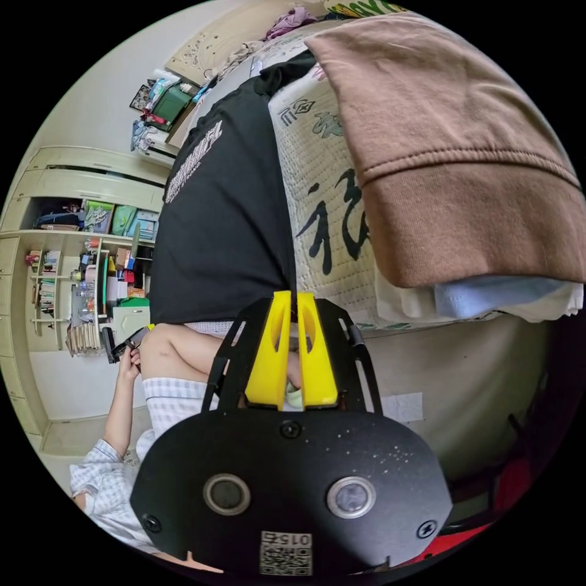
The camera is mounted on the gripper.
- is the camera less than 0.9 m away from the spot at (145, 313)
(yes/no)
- no
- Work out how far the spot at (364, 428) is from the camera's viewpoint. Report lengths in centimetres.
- Roughly 4.3 cm.
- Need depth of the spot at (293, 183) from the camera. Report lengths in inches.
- That's 8.4 in.
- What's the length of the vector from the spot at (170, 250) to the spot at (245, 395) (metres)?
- The distance is about 0.508 m.
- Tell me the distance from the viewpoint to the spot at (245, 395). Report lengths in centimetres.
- 6.0 cm or so.
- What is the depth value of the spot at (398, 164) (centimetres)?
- The spot at (398, 164) sits about 6.7 cm away.
